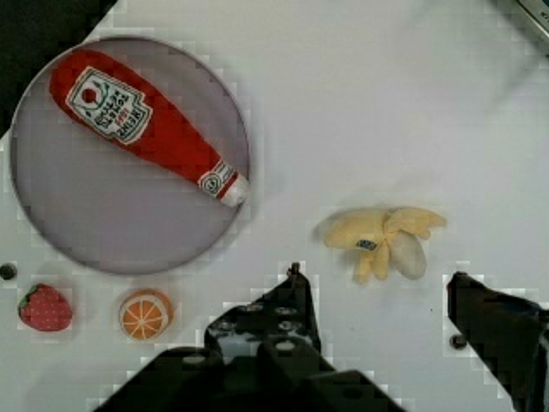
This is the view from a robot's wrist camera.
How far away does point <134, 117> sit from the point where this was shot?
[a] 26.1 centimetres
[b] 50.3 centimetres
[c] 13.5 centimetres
b

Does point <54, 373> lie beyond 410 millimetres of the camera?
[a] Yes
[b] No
a

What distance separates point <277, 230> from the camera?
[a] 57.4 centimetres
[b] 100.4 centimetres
a

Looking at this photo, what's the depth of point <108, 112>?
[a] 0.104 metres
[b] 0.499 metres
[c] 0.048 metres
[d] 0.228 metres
b

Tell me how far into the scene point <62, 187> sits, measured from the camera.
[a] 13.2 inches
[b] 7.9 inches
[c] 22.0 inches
c

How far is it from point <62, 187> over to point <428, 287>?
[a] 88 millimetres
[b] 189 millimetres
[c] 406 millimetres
c

